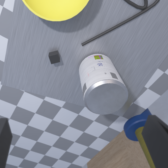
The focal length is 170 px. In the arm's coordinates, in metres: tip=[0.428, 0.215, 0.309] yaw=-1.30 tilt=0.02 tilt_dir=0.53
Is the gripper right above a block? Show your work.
Block: pixel (54, 57)
Where the gripper would land: (67, 26)
Offset right in the image ≈ -0.026 m
Offset up in the image ≈ -0.053 m
Image right, in the arm's axes = (cos(yaw), sin(yaw)) = (cos(-1.30), sin(-1.30)) = (0.267, -0.964)
Image up, in the arm's axes = (-sin(yaw), cos(yaw)) = (0.964, 0.267)
Move = offset right × image right + offset up × image up = -0.026 × (0.267, -0.964) + (-0.053) × (0.964, 0.267) = (-0.058, 0.011) m
Target = tip + move = (0.428, 0.215) + (-0.058, 0.011) = (0.370, 0.226) m
Distance to move = √((-0.058)² + 0.011²) = 0.059 m
Lined up (within 0.02 m)? 0.059 ≥ 0.02, so no
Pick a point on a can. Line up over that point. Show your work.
Can: pixel (101, 85)
Where the gripper would land: (67, 26)
Offset right in the image ≈ 0.051 m
Offset up in the image ≈ -0.061 m
Image right, in the arm's axes = (cos(yaw), sin(yaw)) = (cos(-1.30), sin(-1.30)) = (0.267, -0.964)
Image up, in the arm's axes = (-sin(yaw), cos(yaw)) = (0.964, 0.267)
Move = offset right × image right + offset up × image up = 0.051 × (0.267, -0.964) + (-0.061) × (0.964, 0.267) = (-0.045, -0.065) m
Target = tip + move = (0.428, 0.215) + (-0.045, -0.065) = (0.383, 0.150) m
Distance to move = √((-0.045)² + (-0.065)²) = 0.079 m
Lined up to begin with (within 0.02 m)? 0.079 ≥ 0.02, so no
